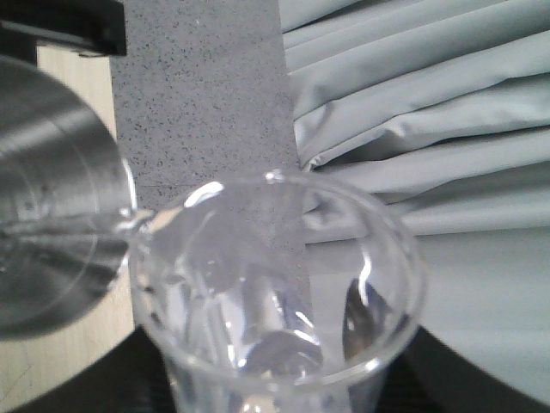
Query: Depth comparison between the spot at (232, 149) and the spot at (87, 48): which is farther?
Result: spot at (232, 149)
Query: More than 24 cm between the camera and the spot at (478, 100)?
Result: Yes
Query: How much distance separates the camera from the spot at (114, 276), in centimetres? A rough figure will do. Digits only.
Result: 9
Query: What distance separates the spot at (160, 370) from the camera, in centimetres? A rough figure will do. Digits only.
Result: 7
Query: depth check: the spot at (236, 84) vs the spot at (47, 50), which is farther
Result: spot at (236, 84)
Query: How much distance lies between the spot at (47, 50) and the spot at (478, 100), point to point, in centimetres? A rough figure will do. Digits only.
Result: 41
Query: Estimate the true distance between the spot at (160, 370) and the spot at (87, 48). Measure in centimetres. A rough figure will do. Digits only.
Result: 11
